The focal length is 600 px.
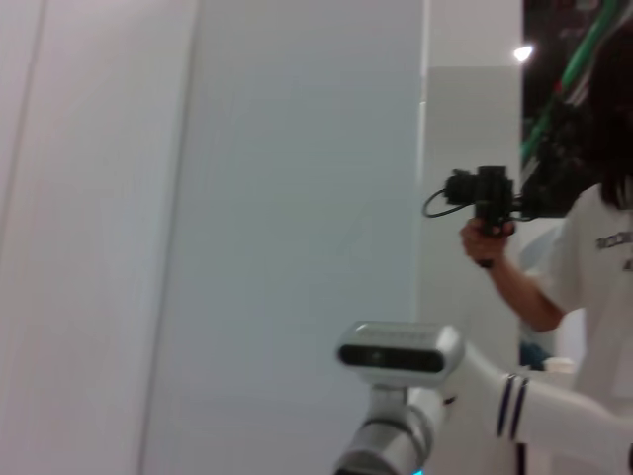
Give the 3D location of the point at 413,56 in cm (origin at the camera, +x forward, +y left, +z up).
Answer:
(96.0, -16.4, 29.1)

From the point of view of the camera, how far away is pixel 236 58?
3.283ft

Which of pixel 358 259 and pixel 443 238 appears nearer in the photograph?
pixel 358 259

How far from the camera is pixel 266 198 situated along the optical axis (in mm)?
953

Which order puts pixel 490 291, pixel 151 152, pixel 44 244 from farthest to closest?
pixel 490 291, pixel 151 152, pixel 44 244

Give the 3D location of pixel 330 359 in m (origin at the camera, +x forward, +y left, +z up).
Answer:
(0.896, -0.031, -0.177)

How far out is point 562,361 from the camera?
6.321ft

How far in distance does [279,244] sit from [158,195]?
19.9cm

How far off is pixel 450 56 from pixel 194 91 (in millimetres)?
1391

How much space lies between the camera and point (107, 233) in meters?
0.780

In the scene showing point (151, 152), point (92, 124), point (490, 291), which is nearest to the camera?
point (92, 124)

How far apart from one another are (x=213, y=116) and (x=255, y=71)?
101 millimetres

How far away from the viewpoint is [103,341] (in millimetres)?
778

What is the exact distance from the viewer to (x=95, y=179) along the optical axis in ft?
2.445

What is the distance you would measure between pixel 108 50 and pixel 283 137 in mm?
299

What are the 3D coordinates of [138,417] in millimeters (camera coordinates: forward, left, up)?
(895, 252, -260)

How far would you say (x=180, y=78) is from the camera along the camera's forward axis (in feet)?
3.209

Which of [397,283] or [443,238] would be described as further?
[443,238]

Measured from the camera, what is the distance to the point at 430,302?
78.93 inches

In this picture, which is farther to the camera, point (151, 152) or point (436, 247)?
point (436, 247)

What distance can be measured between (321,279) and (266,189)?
17.0 cm

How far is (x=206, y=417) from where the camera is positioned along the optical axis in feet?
2.972

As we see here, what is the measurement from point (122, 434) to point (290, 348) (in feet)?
0.860
